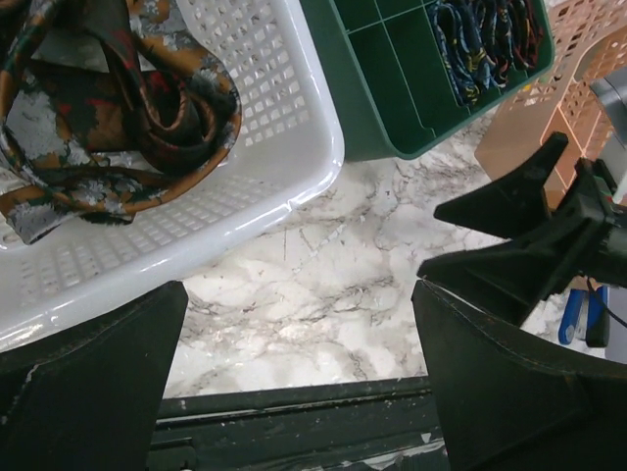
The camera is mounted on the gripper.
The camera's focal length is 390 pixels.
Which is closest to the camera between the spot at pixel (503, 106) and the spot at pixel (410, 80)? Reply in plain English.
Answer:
From the camera's viewpoint, the closer of the spot at pixel (503, 106) and the spot at pixel (410, 80) is the spot at pixel (410, 80).
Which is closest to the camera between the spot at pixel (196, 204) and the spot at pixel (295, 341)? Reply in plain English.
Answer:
From the camera's viewpoint, the closer of the spot at pixel (196, 204) and the spot at pixel (295, 341) is the spot at pixel (196, 204).
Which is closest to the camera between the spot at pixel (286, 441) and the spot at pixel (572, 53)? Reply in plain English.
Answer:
From the camera's viewpoint, the closer of the spot at pixel (286, 441) and the spot at pixel (572, 53) is the spot at pixel (286, 441).
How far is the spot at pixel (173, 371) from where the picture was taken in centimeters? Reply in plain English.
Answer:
The spot at pixel (173, 371) lies at roughly 31.7 cm from the camera.
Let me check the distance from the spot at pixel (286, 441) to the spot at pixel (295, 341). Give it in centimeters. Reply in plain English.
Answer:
A straight line from the spot at pixel (286, 441) to the spot at pixel (295, 341) would be 9.7 cm long.
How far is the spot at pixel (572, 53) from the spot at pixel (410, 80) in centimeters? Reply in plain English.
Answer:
Straight-line distance, the spot at pixel (572, 53) to the spot at pixel (410, 80): 26.3 cm.
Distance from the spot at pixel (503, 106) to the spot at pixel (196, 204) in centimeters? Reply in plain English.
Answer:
The distance of the spot at pixel (196, 204) from the spot at pixel (503, 106) is about 46.1 cm.
